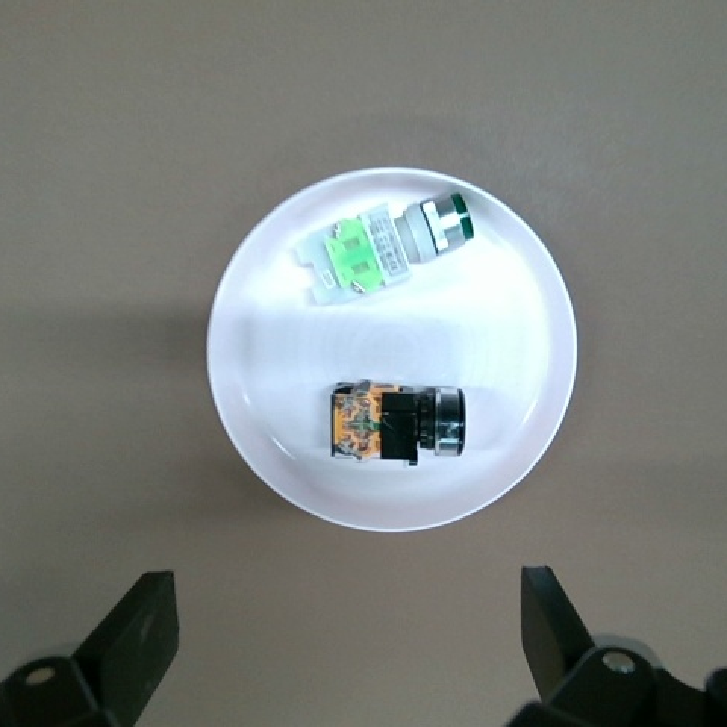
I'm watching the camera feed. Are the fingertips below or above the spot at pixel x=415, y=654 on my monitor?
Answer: above
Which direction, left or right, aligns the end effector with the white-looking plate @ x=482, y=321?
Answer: right
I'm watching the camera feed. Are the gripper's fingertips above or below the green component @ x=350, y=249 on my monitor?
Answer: below
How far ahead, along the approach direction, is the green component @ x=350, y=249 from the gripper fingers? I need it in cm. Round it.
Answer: 12
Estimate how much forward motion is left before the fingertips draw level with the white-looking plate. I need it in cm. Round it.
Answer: 15
